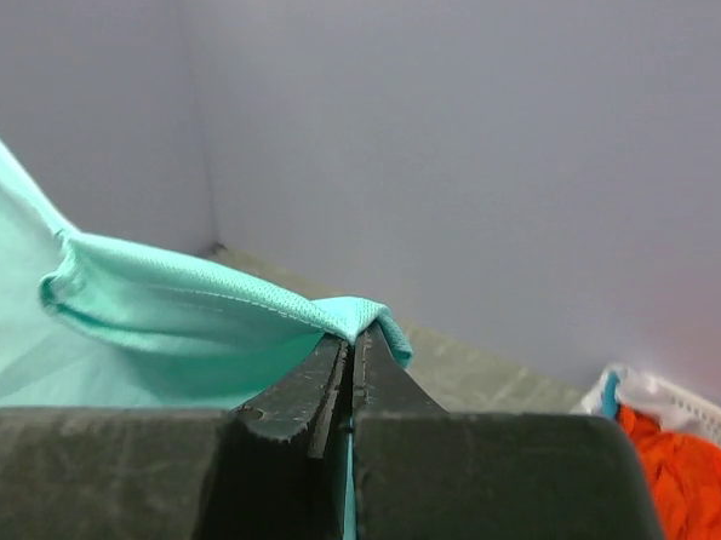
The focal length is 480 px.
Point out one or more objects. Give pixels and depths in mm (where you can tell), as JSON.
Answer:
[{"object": "orange-red cloth", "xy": [691, 475], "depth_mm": 625}, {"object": "white latticed basket", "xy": [685, 402], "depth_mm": 739}, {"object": "hem", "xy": [195, 298]}]

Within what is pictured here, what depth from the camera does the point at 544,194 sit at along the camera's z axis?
0.724 meters

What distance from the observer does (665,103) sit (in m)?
0.581

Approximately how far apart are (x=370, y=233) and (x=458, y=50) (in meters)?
0.387

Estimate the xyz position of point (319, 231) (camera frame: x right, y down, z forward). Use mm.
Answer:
(-89, -83, 1035)

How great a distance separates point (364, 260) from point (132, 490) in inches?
38.44

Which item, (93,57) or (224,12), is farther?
(224,12)

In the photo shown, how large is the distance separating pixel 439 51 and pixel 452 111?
91 mm

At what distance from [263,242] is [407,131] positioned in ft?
1.666

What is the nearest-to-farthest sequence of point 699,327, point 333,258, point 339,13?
point 699,327 → point 339,13 → point 333,258

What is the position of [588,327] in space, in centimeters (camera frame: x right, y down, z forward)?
(38.6, 9.8, 79.4)

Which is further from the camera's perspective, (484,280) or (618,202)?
(484,280)

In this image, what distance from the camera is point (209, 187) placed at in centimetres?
116.3

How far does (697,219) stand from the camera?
62.4 cm

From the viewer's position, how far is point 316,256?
1.079 metres

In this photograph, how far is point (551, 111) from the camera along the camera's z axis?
0.659 meters

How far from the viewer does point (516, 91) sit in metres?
0.672

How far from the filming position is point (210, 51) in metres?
0.953
